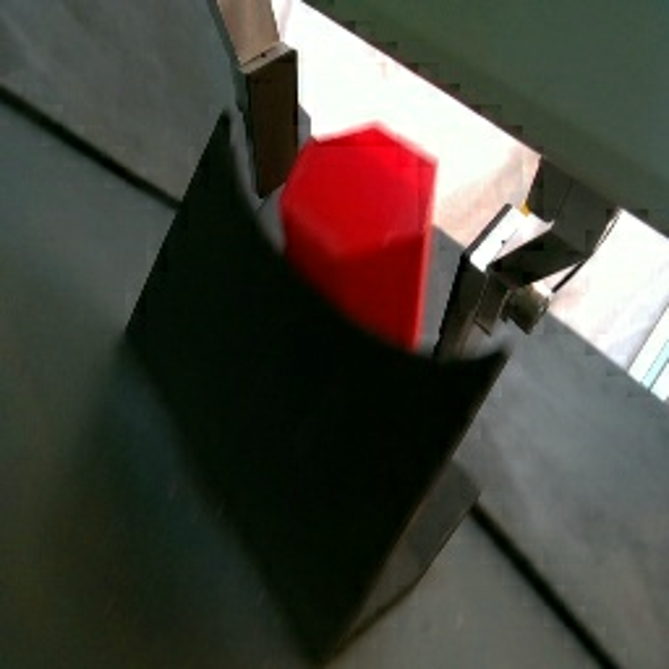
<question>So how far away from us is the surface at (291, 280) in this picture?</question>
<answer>~4.9 in</answer>
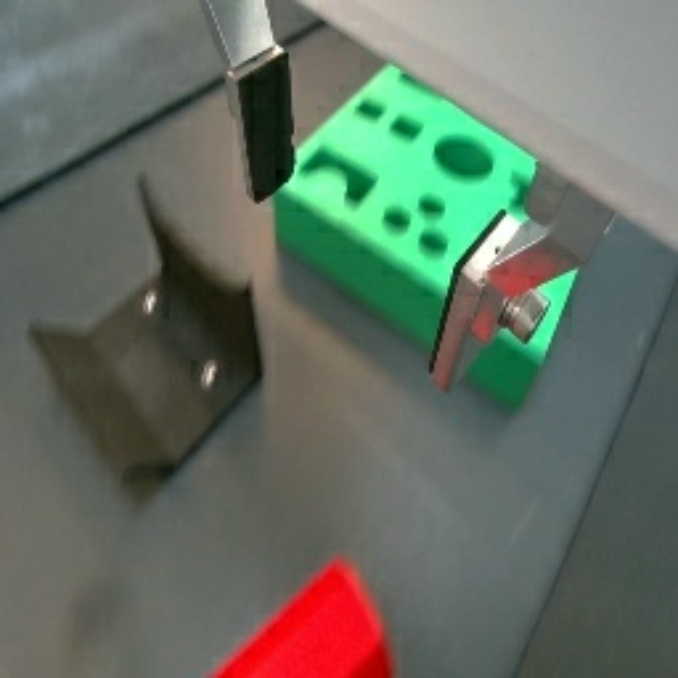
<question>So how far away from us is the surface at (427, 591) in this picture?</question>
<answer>~9.4 in</answer>
